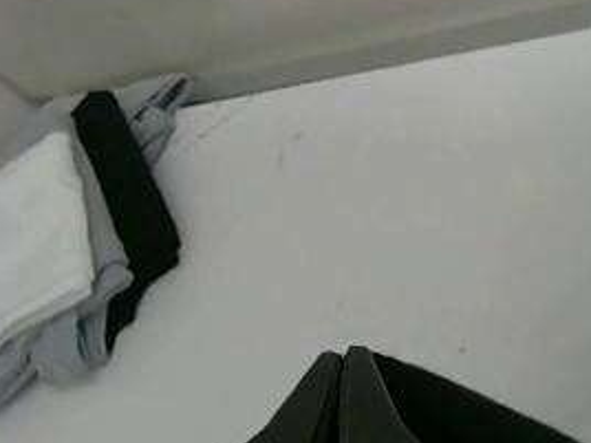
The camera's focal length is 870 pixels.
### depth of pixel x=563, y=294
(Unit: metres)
0.428 m

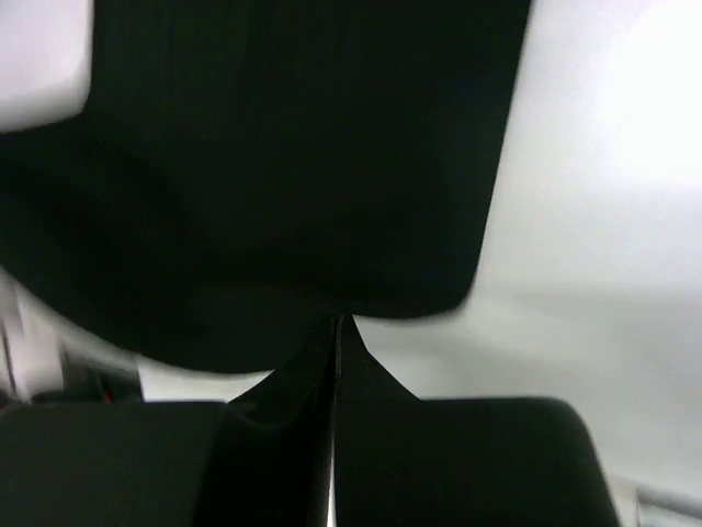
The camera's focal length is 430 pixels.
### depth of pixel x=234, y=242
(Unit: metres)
0.306 m

